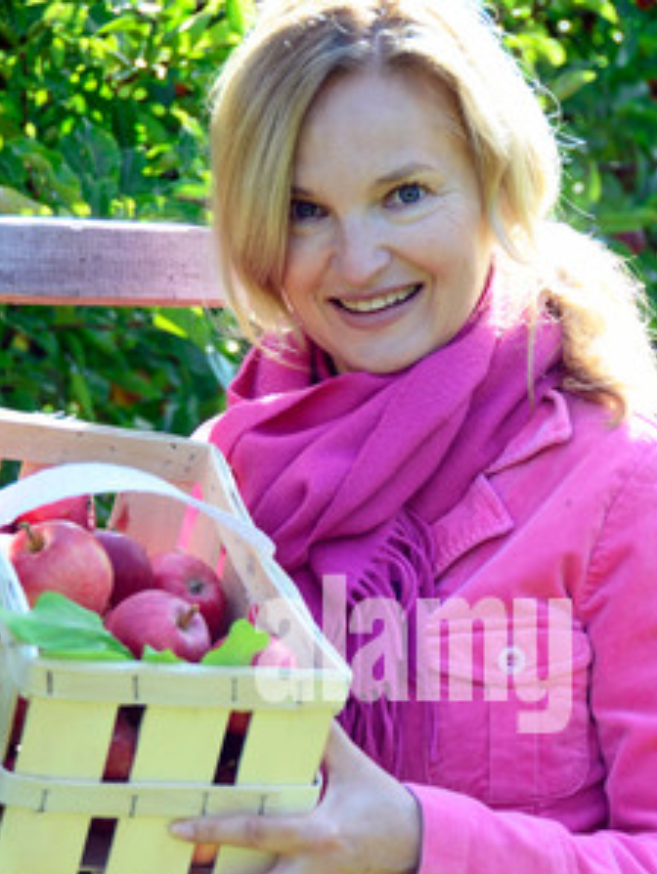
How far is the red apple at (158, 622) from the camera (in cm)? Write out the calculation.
Edge pixels: (105, 624), (210, 632)
Real span ≈ 5.9 cm
Apparent span = √((210 - 105)² + (632 - 624)²) = 105 px
Focal length ≈ 3510 px
Distance from the camera = focal length × real span / apparent span = 3510 × 5.9 / 105 = 197.2 cm
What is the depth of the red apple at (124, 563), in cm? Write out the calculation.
Edge pixels: (97, 529), (114, 605)
Real span ≈ 4.6 cm
Apparent span = √((114 - 97)² + (605 - 529)²) = 78 px
Distance from the camera = focal length × real span / apparent span = 3510 × 4.6 / 78 = 207.0 cm
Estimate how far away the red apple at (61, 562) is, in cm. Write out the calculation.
Edge pixels: (13, 567), (112, 567)
Real span ≈ 5.7 cm
Apparent span = 112 - 13 = 99 px
Distance from the camera = focal length × real span / apparent span = 3510 × 5.7 / 99 = 202.1 cm
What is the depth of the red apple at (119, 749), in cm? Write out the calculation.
Edge pixels: (131, 710), (114, 782)
Real span ≈ 4.0 cm
Apparent span = √((131 - 114)² + (782 - 710)²) = 74 px
Distance from the camera = focal length × real span / apparent span = 3510 × 4.0 / 74 = 189.7 cm
